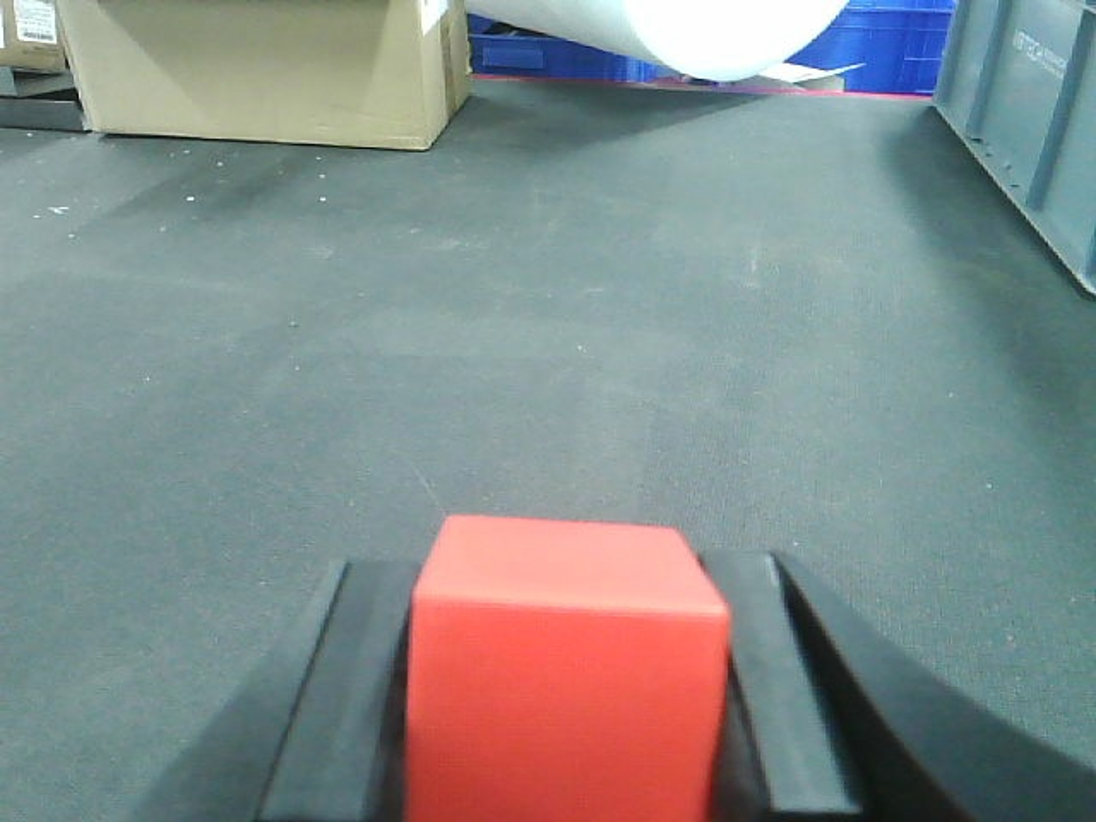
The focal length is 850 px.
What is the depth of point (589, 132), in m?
1.07
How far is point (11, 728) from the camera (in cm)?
38.2
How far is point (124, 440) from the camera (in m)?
0.56
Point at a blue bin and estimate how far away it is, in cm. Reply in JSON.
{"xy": [887, 35], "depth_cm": 137.6}
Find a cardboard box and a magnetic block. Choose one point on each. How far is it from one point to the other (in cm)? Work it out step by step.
Cardboard box: at (333, 72), depth ≈ 99.3 cm
Magnetic block: at (569, 675), depth ≈ 8.7 cm
Difference across the image ≈ 46.7 cm
Depth difference = 99.3 − 8.7 = 90.6 cm
Straight-line distance = √(difference across the image² + depth difference²) = √(46.7² + 90.6²) = 101.9 cm
